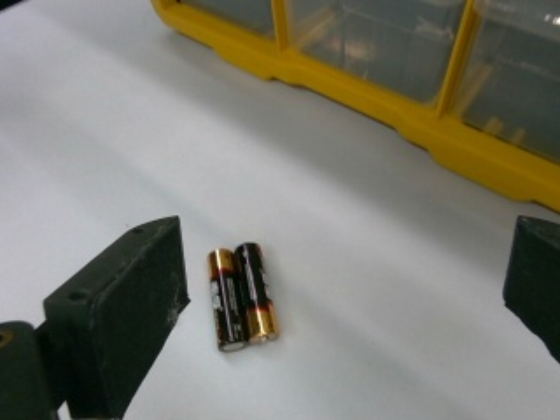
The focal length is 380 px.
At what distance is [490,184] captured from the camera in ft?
0.671

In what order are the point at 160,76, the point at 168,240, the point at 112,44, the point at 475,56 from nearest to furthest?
the point at 168,240, the point at 475,56, the point at 160,76, the point at 112,44

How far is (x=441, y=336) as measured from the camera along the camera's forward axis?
0.169 metres

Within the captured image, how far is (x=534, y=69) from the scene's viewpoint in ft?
0.533

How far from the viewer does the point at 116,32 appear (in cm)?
35.5

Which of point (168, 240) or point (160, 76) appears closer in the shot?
point (168, 240)

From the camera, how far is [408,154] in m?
0.233

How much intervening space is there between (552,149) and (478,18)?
77 millimetres

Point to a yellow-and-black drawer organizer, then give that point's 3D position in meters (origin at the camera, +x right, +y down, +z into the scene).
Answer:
[482,149], at (0.110, -0.033, 0.198)

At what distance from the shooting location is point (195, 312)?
19.3 centimetres

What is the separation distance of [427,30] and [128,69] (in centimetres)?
24.1

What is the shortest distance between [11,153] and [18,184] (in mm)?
34

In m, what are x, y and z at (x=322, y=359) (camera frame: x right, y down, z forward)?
(0.020, 0.068, 0.171)

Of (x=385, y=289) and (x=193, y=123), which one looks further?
(x=193, y=123)

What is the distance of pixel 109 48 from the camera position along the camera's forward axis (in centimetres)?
34.2

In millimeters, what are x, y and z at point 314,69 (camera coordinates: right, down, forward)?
(23, -95, 254)

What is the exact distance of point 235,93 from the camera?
0.287 metres

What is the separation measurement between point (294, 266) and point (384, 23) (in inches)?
5.55
